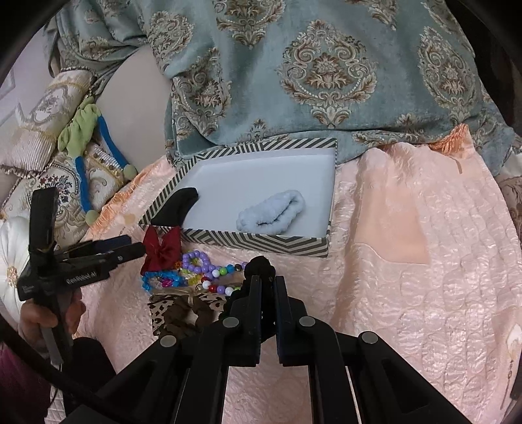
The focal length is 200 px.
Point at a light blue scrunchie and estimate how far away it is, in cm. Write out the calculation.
Location: (270, 217)
Edges: (242, 232), (304, 200)
Size in the image = √((304 − 242)² + (232 − 200)²) = 70 px
Real size ≈ 8.5 cm
Depth = focal length × real size / size in the image = 200 × 8.5 / 70 = 24.3 cm
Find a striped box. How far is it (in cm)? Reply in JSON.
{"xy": [289, 245], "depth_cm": 21.8}
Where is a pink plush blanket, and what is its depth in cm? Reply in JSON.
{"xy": [421, 267], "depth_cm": 16.6}
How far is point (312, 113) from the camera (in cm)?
36.3
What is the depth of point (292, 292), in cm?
20.1
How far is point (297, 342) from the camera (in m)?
0.070
